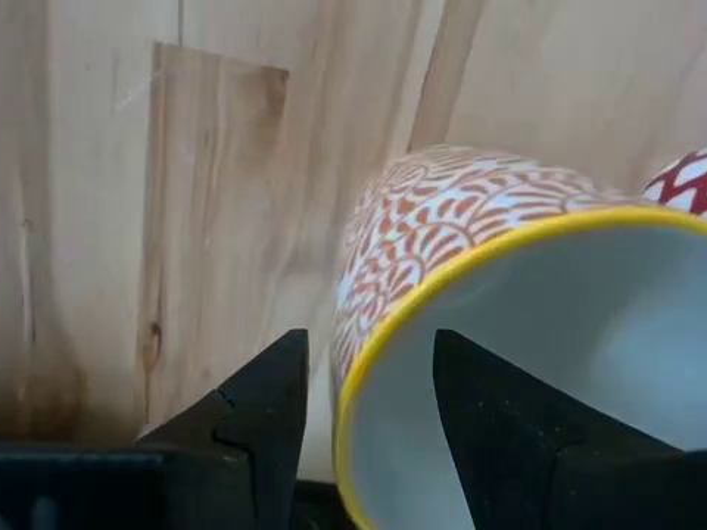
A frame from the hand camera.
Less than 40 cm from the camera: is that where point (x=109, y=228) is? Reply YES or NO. YES
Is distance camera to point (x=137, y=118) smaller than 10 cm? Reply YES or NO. NO
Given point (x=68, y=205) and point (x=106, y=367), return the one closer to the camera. point (x=68, y=205)
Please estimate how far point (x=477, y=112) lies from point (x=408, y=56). 3.0 cm
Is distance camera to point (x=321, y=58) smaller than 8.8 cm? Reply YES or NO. NO
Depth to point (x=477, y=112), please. 16.4 cm
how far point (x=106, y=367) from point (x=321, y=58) 14.9 cm
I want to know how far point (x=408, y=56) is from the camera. 15.5 cm
